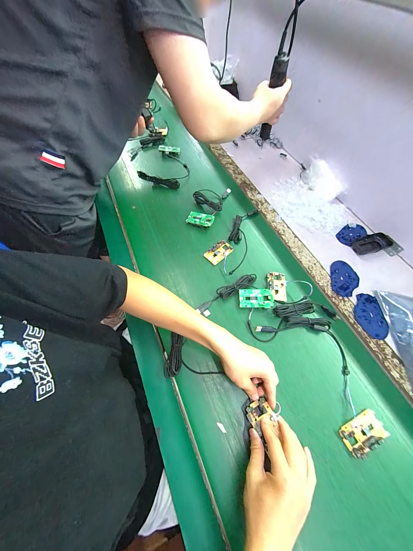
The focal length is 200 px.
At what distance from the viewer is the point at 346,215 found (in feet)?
2.119

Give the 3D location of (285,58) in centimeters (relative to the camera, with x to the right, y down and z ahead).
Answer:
(20.9, -57.3, 51.6)

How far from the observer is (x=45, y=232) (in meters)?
0.468

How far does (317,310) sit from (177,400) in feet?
1.214

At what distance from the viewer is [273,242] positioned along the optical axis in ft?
1.874

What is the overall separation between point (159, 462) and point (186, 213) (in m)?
0.623

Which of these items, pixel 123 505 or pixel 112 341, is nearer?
pixel 123 505

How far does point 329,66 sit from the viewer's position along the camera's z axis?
2.083 ft

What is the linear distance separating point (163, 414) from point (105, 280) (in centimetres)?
25.9

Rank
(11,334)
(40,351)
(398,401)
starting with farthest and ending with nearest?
(398,401), (40,351), (11,334)

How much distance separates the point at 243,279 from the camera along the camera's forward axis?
19.13 inches

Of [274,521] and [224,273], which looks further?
[224,273]

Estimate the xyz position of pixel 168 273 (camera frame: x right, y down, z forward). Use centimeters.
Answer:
(-9.7, -0.5, 50.3)

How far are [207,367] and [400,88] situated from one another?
807 mm

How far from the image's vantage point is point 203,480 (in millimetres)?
320

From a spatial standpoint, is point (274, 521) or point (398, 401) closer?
point (274, 521)

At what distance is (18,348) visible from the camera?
0.636 ft

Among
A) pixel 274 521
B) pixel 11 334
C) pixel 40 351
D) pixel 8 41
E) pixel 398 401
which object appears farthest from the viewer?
pixel 398 401

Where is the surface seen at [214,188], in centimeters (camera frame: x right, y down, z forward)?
(2.7, -29.3, 65.8)

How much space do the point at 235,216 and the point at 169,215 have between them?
0.203 m

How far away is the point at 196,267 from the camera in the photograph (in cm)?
52.1

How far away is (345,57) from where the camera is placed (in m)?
0.583

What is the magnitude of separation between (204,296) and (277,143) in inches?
31.07
